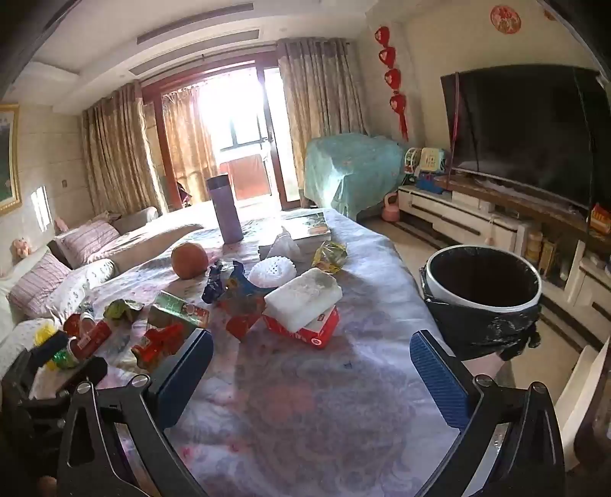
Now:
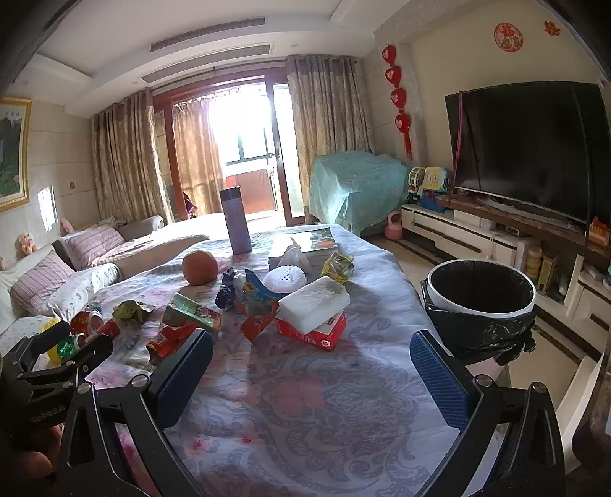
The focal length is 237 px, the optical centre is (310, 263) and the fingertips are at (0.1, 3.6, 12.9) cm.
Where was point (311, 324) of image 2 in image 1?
[300, 322]
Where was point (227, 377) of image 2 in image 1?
[215, 379]
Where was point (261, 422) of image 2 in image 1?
[249, 430]
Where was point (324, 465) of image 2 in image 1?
[314, 475]
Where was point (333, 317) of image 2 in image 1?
[324, 313]
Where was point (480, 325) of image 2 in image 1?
[484, 319]
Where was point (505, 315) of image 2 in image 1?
[510, 309]
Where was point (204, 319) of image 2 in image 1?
[190, 318]
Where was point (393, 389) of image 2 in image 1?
[390, 393]
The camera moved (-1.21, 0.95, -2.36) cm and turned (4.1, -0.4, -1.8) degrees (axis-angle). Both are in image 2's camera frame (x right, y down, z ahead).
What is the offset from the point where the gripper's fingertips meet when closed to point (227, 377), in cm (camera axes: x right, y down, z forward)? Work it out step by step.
Match in image 1: (215, 379)
Lens distortion: too large to triangulate
Estimated depth ≈ 23.4 cm
Right of the camera ≈ -9.4 cm
Down from the camera ≈ 12.9 cm
From the fingertips = (right, down, depth) - fingertips = (-9.4, 12.9, 23.4) - (0.1, 3.6, 12.9) = (-9.5, 9.3, 10.5) cm
Is that point where the fingertips would close? no
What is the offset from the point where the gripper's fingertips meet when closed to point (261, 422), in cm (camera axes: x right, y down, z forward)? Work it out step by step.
Match in image 1: (249, 430)
Lens distortion: too large to triangulate
Estimated depth ≈ 17.9 cm
Right of the camera ≈ -4.5 cm
Down from the camera ≈ 14.7 cm
From the fingertips = (right, down, depth) - fingertips = (-4.5, 14.7, 17.9) - (0.1, 3.6, 12.9) = (-4.6, 11.1, 5.0) cm
Is that point where the fingertips would close? no
